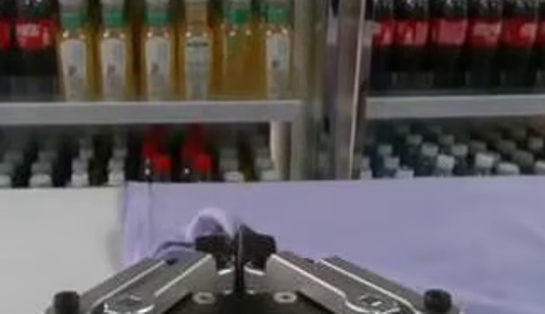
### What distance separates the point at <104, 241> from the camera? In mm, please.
387 mm

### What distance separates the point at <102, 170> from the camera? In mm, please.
1068 mm

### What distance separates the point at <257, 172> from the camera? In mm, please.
1118 mm

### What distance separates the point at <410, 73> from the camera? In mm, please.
1084 mm

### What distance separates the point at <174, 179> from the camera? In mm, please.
1058 mm

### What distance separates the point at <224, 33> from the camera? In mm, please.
983 mm

